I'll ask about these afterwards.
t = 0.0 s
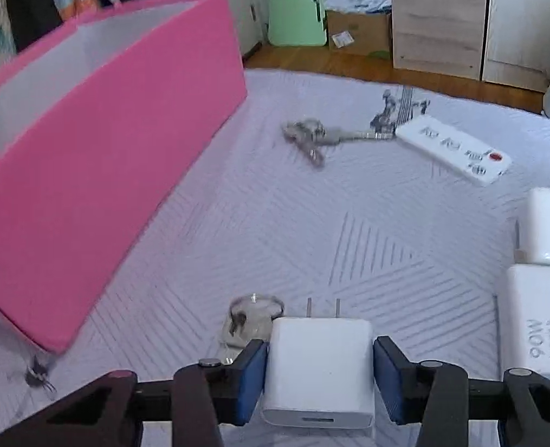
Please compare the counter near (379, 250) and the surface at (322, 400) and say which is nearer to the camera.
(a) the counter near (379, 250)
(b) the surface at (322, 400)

b

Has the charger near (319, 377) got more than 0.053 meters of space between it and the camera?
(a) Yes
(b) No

a

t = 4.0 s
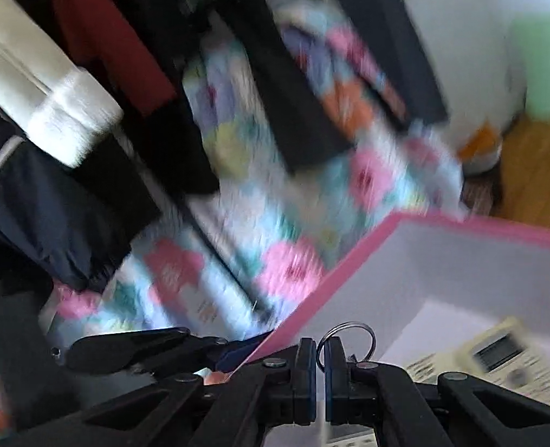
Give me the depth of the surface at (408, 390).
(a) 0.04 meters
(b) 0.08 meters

b

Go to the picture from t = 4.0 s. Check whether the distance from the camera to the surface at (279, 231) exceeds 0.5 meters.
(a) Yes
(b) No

a

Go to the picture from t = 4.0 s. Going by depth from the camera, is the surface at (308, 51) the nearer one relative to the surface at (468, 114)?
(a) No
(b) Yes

b

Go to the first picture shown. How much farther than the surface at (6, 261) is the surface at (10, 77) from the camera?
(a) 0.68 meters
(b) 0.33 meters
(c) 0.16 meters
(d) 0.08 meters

c

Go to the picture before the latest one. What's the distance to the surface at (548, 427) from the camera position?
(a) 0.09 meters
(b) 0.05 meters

b

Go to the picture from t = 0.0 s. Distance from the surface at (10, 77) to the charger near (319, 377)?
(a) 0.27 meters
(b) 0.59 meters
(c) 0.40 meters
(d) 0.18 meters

c

